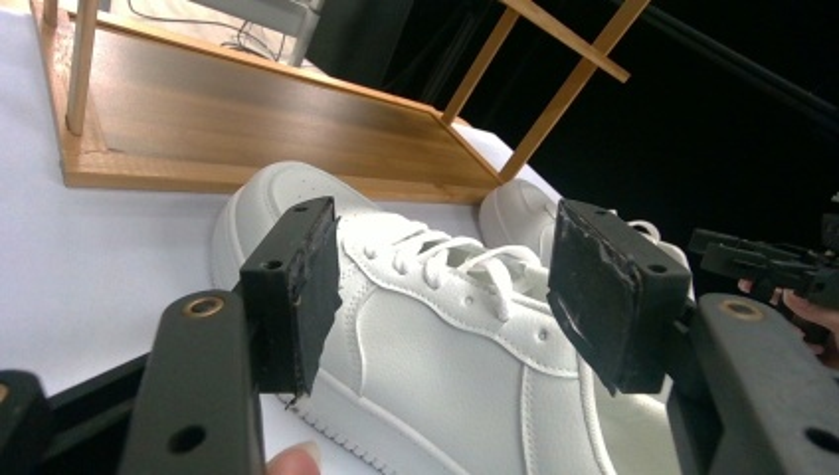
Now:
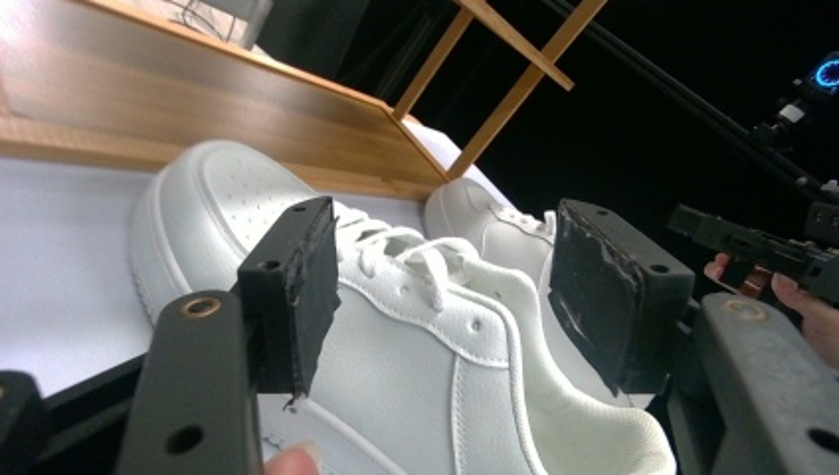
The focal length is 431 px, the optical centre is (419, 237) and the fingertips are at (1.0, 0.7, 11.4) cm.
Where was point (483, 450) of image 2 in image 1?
[555, 458]
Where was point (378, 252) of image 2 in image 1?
[441, 263]
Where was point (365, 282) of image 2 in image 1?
[430, 293]
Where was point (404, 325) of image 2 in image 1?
[470, 335]
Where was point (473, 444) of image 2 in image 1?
[545, 453]
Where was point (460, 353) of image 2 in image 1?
[527, 363]
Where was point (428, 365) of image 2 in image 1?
[495, 374]
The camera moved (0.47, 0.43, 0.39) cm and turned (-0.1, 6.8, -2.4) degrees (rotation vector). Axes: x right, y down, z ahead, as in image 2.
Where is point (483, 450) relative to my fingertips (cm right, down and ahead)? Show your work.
In image 1: (555, 458)
Lens distortion: small
Without the rotation = (555, 458) rotated by (0.1, -6.8, 2.4) degrees = (491, 455)
Disparity in x = 491 − 483 = 8 px, too small to triangulate
Estimated depth ≈ 14.7 cm
Right of the camera = (x − centre x) × depth ÷ focal length = (483 − 419) × 14.7 ÷ 431 = 2.2 cm
Down from the camera = (y − centre y) × depth ÷ focal length = (450 − 237) × 14.7 ÷ 431 = 7.3 cm
Offset = (right, down, depth) − fingertips = (2.2, 7.3, 14.7) − (1.0, 0.7, 11.4) = (1.2, 6.6, 3.3) cm
If I closed now, would that point be between the fingertips? no
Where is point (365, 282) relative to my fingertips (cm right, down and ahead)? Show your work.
In image 1: (430, 293)
Lens distortion: small, but there's too little parallax to triangulate reliably
Estimated depth ≈ 16.5 cm
Right of the camera = (x − centre x) × depth ÷ focal length = (365 − 419) × 16.5 ÷ 431 = -2.1 cm
Down from the camera = (y − centre y) × depth ÷ focal length = (282 − 237) × 16.5 ÷ 431 = 1.7 cm
Offset = (right, down, depth) − fingertips = (-2.1, 1.7, 16.5) − (1.0, 0.7, 11.4) = (-3.1, 1.0, 5.1) cm
If I closed now, would that point be between the fingertips? no
